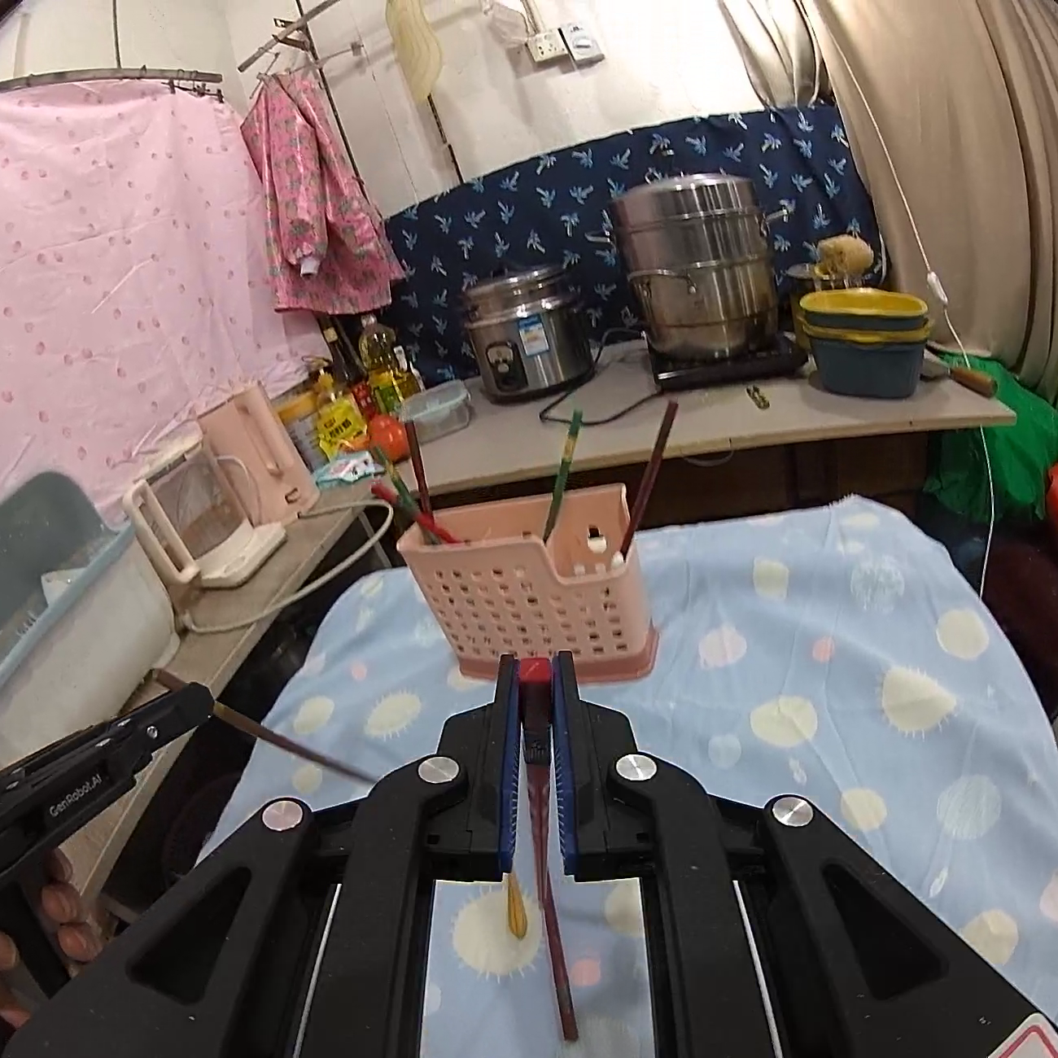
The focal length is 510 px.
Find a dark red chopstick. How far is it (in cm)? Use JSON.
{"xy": [671, 409], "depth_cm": 33.8}
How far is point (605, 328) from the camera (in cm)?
120.0
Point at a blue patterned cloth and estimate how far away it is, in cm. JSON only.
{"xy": [535, 211], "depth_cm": 100.2}
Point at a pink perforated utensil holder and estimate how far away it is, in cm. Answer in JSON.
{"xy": [500, 592], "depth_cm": 39.2}
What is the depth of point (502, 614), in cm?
40.5
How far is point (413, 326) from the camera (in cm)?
127.7
